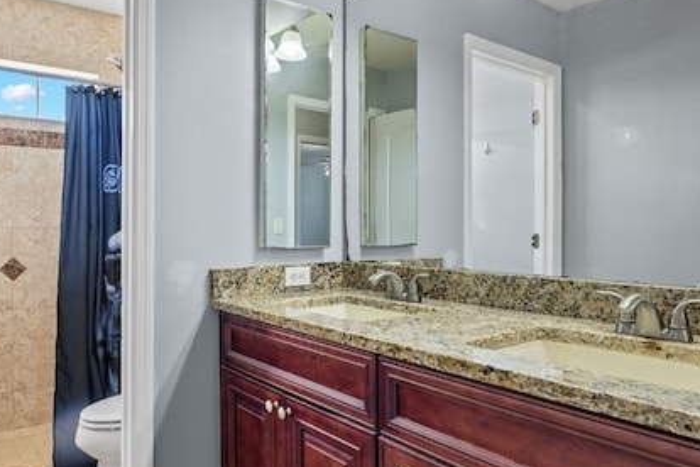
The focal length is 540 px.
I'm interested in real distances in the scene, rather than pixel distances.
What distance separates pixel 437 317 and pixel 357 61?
3.98 ft

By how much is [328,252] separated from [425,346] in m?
1.11

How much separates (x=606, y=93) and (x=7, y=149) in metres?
2.98

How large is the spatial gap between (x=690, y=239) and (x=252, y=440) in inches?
54.5

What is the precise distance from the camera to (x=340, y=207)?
2300 millimetres

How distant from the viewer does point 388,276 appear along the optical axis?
200 cm

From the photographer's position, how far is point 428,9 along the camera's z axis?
2.06m

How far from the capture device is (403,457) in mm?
1241

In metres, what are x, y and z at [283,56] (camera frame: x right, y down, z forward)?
(-0.26, -0.69, 2.10)

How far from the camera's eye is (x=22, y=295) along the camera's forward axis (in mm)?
3024

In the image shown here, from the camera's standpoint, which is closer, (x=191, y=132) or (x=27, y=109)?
(x=191, y=132)

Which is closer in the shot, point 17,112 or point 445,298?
point 445,298

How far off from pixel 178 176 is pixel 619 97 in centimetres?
138

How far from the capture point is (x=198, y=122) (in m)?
1.89

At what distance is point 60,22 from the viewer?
10.1ft

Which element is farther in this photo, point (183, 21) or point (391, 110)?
point (391, 110)

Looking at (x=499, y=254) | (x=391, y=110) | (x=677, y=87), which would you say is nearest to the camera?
(x=677, y=87)

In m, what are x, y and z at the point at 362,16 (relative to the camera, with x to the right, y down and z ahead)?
(0.05, -0.91, 2.28)

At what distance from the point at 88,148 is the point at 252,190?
112 cm

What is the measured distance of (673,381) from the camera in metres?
1.21

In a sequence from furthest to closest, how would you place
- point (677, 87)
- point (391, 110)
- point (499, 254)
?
point (391, 110), point (499, 254), point (677, 87)

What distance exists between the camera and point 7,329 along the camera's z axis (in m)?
2.97

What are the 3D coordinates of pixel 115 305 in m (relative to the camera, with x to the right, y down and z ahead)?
(-1.15, 0.35, 2.62)
